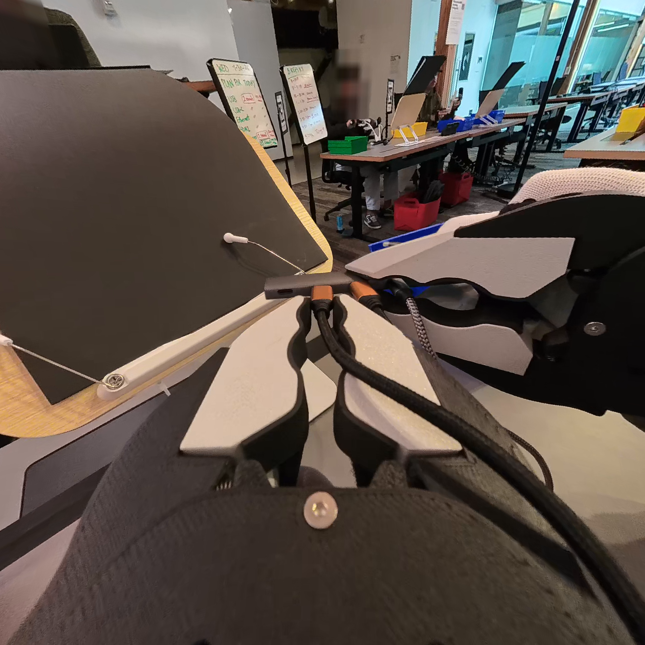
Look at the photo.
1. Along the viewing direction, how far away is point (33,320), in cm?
Roughly 20.4 centimetres.
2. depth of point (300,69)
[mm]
Roughly 1327 millimetres.
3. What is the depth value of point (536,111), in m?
Roughly 3.202 metres.
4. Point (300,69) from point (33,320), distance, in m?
Roughly 1.677 metres.
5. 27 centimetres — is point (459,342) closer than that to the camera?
Yes.
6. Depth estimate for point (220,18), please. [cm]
Roughly 333.3 centimetres.
